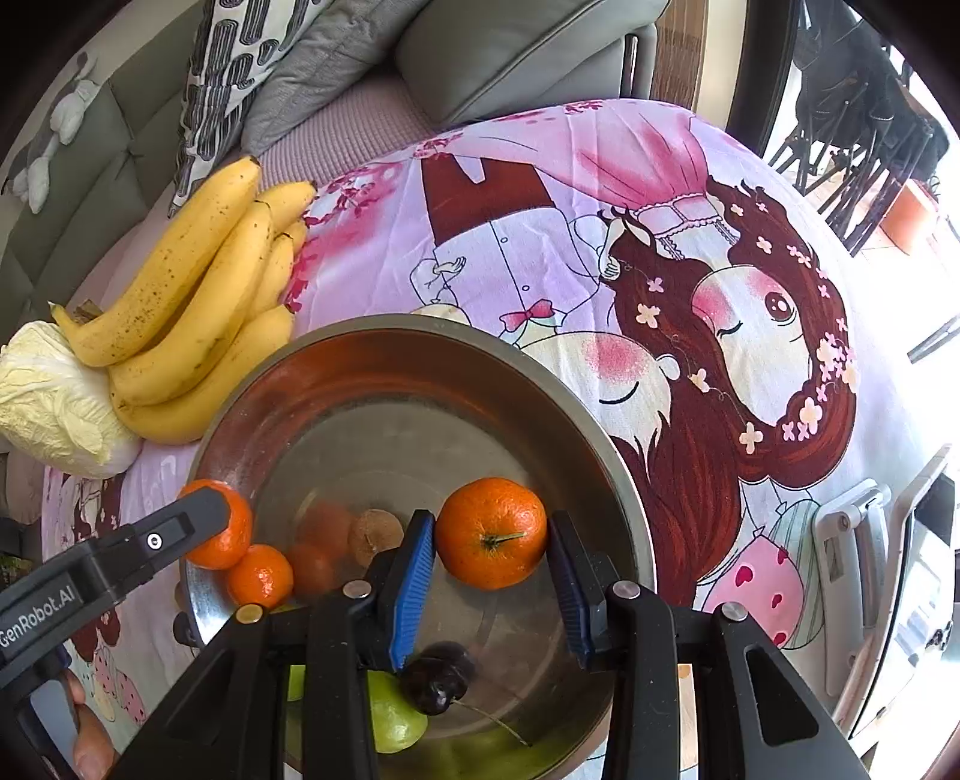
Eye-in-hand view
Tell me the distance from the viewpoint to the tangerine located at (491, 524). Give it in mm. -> Roughly 107 millimeters.
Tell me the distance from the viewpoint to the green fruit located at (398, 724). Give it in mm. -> Roughly 110 millimeters.
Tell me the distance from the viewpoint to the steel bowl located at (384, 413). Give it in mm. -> Roughly 175 millimeters.
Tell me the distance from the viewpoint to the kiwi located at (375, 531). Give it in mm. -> Roughly 139 millimeters.
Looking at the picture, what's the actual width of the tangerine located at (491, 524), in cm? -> Roughly 3.4 centimeters.
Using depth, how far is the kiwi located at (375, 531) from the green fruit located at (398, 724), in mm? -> Roughly 85 millimeters.
